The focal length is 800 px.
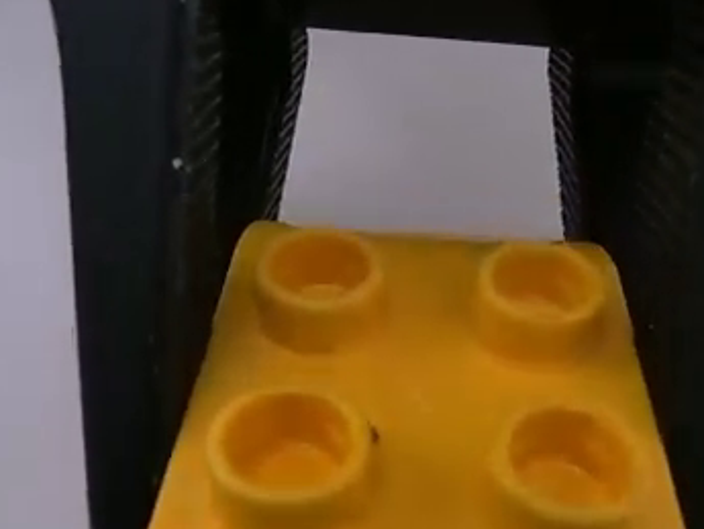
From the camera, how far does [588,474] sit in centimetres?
5.4

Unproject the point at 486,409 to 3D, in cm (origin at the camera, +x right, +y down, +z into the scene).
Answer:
(1.0, 1.1, 5.9)

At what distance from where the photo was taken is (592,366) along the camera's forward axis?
6.1 cm

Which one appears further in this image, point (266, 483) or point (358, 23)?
point (358, 23)

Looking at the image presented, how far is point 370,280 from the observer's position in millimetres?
65

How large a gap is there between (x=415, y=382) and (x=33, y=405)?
3.84 inches

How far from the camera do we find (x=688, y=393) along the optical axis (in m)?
0.060

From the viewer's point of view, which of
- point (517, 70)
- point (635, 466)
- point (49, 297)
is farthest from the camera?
point (517, 70)

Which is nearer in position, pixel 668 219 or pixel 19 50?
pixel 668 219

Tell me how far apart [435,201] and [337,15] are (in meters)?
0.067

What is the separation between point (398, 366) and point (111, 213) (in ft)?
0.079

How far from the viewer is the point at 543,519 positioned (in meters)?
0.049

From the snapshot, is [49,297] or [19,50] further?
[19,50]

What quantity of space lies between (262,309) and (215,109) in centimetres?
1.6

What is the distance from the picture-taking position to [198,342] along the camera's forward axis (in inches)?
2.45

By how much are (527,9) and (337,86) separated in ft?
0.355

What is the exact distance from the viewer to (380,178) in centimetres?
18.4

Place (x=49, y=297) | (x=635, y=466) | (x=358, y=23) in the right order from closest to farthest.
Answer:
(x=635, y=466), (x=358, y=23), (x=49, y=297)

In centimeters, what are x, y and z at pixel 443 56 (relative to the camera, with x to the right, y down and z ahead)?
(2.6, -5.7, 22.7)

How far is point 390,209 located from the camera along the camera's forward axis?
175 millimetres

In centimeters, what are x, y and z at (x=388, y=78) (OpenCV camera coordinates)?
(1.0, -4.9, 21.8)

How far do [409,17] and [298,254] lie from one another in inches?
2.34

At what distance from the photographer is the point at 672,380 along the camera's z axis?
0.060m
